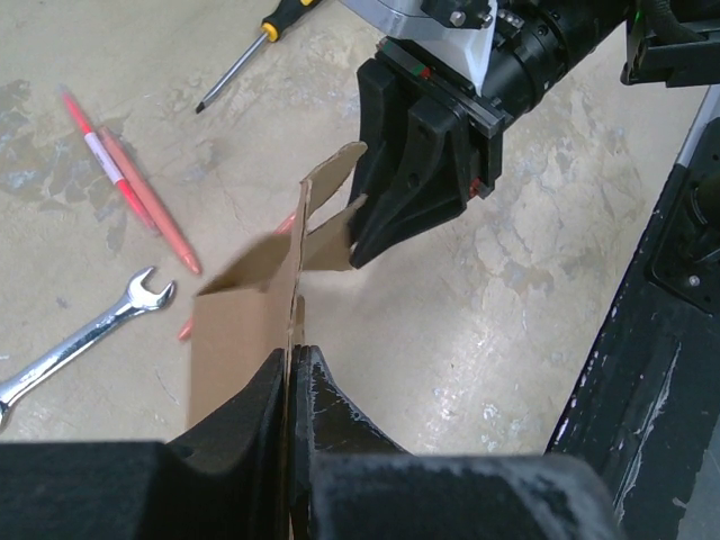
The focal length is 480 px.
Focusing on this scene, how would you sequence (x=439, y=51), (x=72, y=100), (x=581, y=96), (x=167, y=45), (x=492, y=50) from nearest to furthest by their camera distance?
(x=439, y=51)
(x=492, y=50)
(x=72, y=100)
(x=167, y=45)
(x=581, y=96)

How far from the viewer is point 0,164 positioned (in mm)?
356

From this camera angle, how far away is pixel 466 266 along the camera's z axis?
0.416m

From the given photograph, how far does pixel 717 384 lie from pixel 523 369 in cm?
17.1

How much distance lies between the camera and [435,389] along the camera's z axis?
0.382 metres

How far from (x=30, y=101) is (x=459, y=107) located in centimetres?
35.4

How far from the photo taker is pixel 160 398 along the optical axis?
1.105 ft

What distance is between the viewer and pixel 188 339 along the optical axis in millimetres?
351

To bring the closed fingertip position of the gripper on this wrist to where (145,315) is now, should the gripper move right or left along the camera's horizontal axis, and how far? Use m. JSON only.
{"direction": "left", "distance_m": 0.141}

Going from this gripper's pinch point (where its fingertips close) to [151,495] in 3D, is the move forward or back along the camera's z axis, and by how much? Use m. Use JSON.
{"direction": "back", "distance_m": 0.110}

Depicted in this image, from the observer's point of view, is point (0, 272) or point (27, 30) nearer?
point (0, 272)

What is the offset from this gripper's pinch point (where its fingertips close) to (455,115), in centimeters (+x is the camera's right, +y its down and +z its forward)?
(6.3, -9.7, 8.0)

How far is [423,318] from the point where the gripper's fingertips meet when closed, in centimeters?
25.9

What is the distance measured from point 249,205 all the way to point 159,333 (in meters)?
0.123

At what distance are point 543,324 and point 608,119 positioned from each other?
22.5 centimetres

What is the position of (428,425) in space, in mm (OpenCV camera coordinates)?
(51, 119, 373)

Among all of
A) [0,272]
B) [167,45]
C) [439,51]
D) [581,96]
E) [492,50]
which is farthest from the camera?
[581,96]

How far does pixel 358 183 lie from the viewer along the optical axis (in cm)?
29.2

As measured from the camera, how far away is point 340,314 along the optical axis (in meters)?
0.382

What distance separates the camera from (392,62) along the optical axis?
238 mm

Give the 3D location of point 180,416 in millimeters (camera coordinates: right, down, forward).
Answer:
(-129, 105, 336)

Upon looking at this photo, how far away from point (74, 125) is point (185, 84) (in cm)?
9.7

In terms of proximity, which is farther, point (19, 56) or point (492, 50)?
point (19, 56)

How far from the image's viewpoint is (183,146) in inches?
15.44

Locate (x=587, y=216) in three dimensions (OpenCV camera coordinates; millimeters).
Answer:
(207, -49, 456)

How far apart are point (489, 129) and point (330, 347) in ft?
0.679

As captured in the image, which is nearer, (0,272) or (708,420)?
(0,272)
